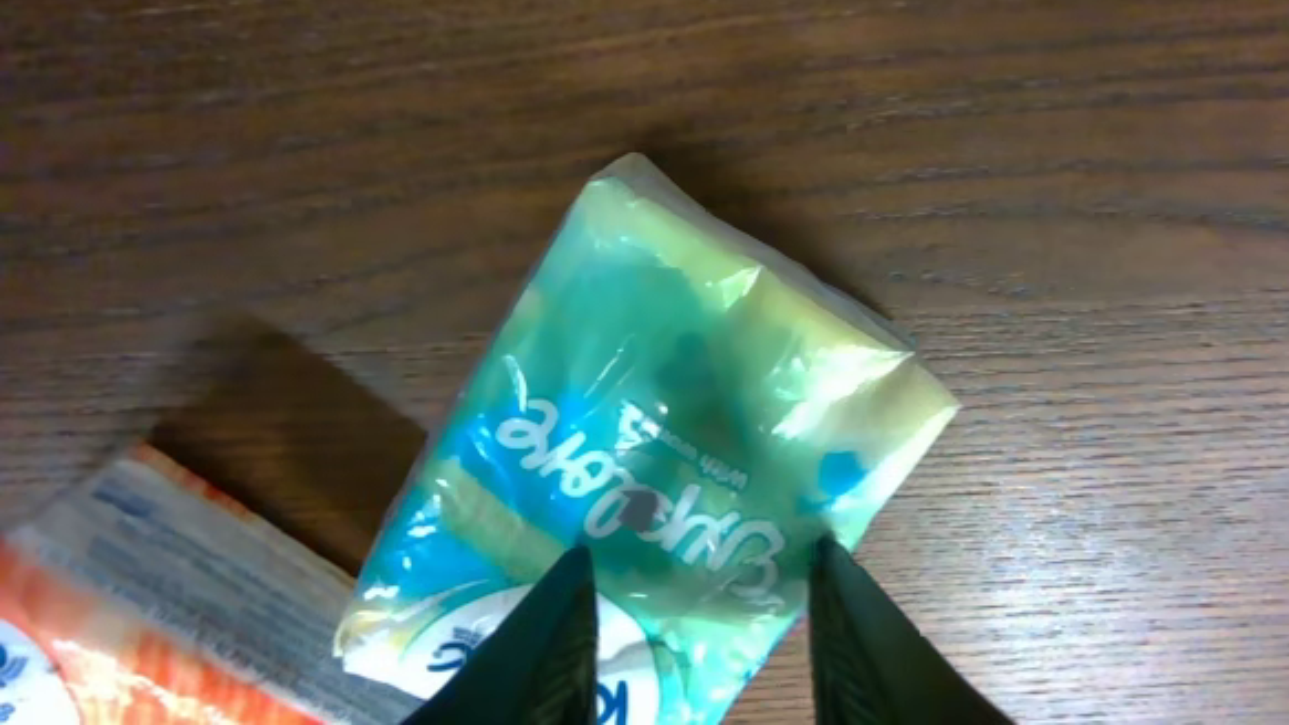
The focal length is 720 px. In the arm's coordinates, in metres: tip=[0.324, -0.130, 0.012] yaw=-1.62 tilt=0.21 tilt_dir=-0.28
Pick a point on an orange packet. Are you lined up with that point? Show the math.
Orange packet: at (169, 591)
Going straight down, the gripper lands at: (702, 582)
Error right in the picture ≈ -0.069 m
Error up in the picture ≈ 0.001 m
Picture right, in the arm's axes = (cos(yaw), sin(yaw)) = (cos(-1.62), sin(-1.62)) = (-0.049, -0.999)
Picture up, in the arm's axes = (-sin(yaw), cos(yaw)) = (0.999, -0.049)
Move = error right × picture right + error up × picture up = -0.069 × (-0.049, -0.999) + 0.001 × (0.999, -0.049) = (0.004, 0.069) m
Goal = tip + move = (0.324, -0.130) + (0.004, 0.069) = (0.328, -0.061) m
Length of the move = √(0.004² + 0.069²) = 0.069 m
Lined up (within 0.02 m)? 0.069 ≥ 0.02, so no
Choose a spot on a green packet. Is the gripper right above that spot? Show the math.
Green packet: at (662, 416)
Going straight down, the gripper lands at: (702, 582)
Error right in the picture ≈ -0.005 m
Error up in the picture ≈ 0.026 m
Picture right, in the arm's axes = (cos(yaw), sin(yaw)) = (cos(-1.62), sin(-1.62)) = (-0.049, -0.999)
Picture up, in the arm's axes = (-sin(yaw), cos(yaw)) = (0.999, -0.049)
Move = error right × picture right + error up × picture up = -0.005 × (-0.049, -0.999) + 0.026 × (0.999, -0.049) = (0.026, 0.004) m
Goal = tip + move = (0.324, -0.130) + (0.026, 0.004) = (0.350, -0.126) m
Length of the move = √(0.026² + 0.004²) = 0.026 m
Lined up (within 0.02 m)? 0.026 ≥ 0.02, so no
